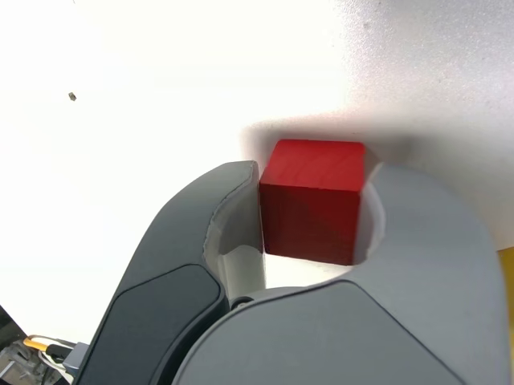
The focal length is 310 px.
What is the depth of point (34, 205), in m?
0.25
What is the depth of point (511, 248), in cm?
15.2
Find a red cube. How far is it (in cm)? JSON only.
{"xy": [312, 197], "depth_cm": 11.4}
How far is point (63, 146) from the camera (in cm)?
19.9
